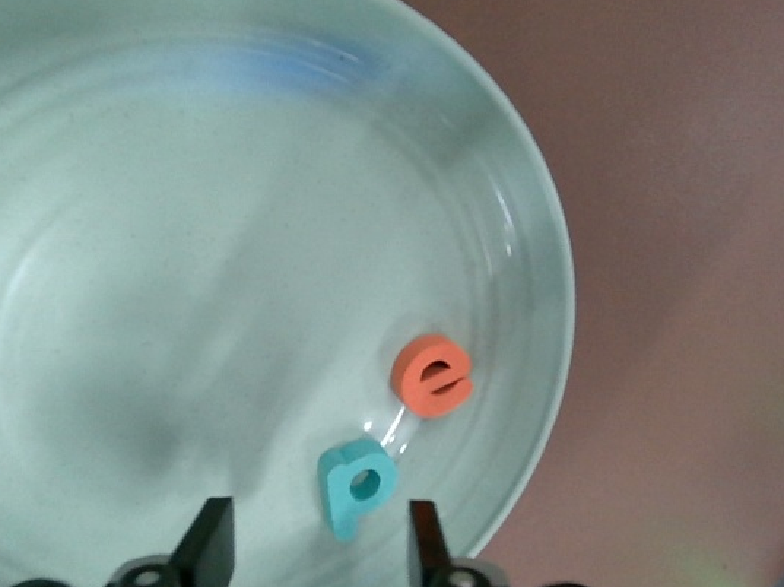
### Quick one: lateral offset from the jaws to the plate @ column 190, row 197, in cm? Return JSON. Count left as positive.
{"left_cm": 3.1}

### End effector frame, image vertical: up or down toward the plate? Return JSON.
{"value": "up"}

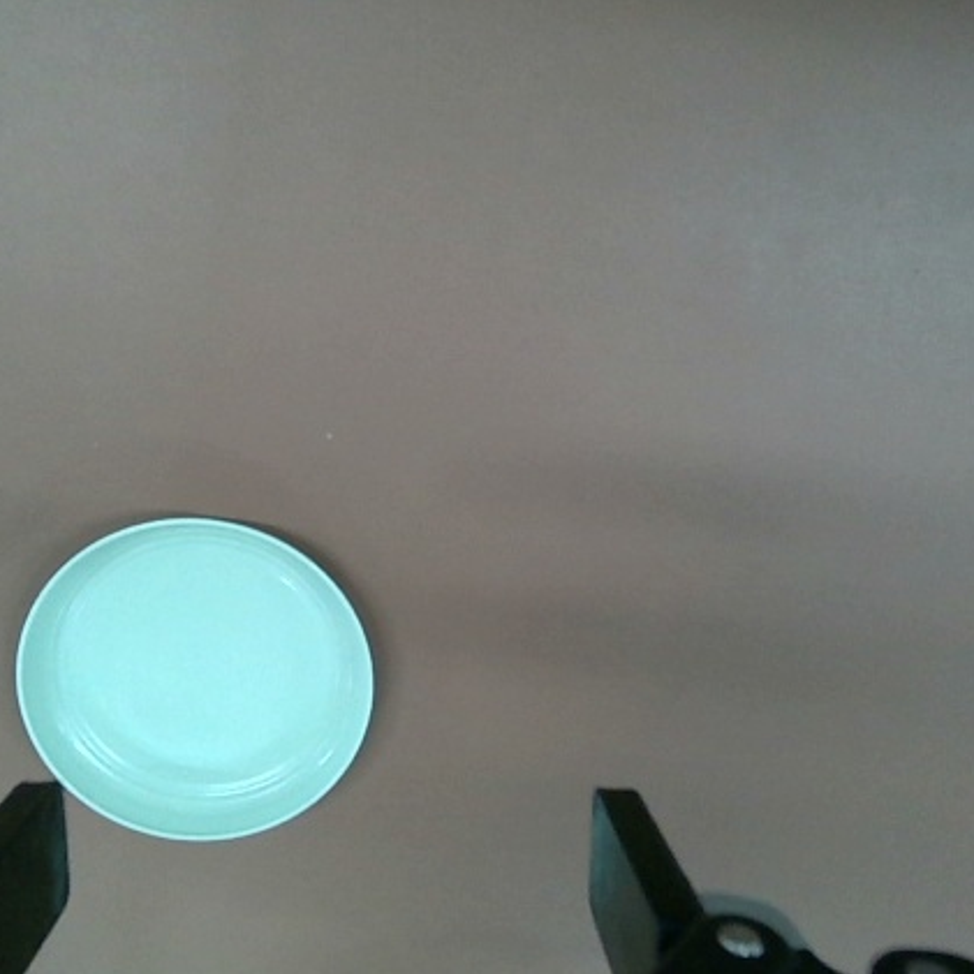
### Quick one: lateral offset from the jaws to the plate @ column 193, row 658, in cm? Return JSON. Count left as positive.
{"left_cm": 10.4}

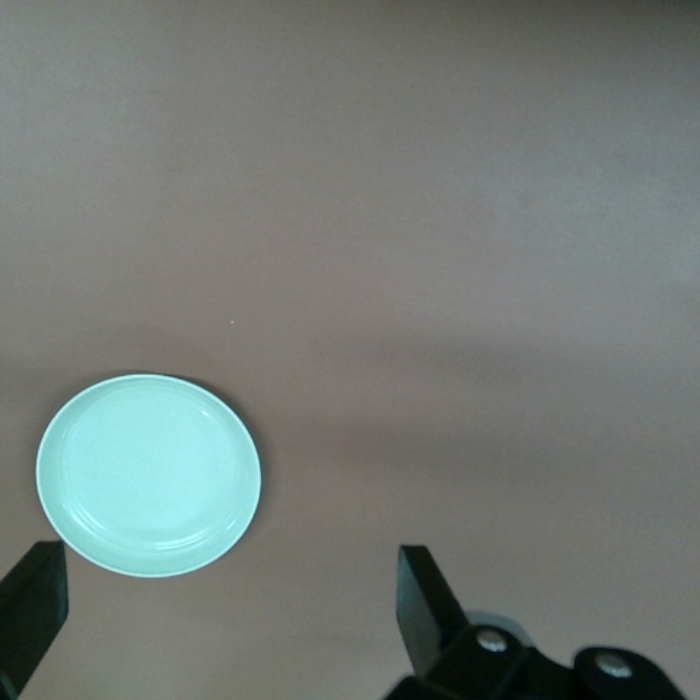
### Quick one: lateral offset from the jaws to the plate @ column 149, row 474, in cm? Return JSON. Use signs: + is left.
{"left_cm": 10.2}

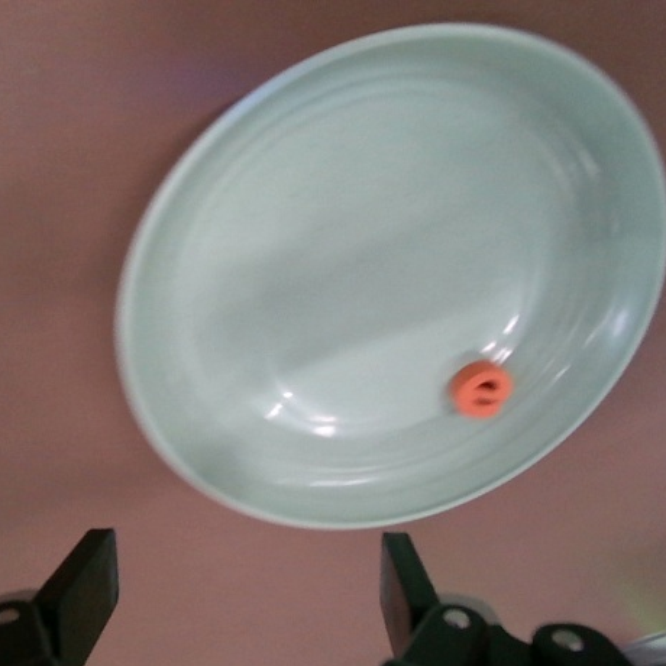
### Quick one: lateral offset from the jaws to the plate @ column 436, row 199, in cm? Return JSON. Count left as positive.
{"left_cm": -6.3}

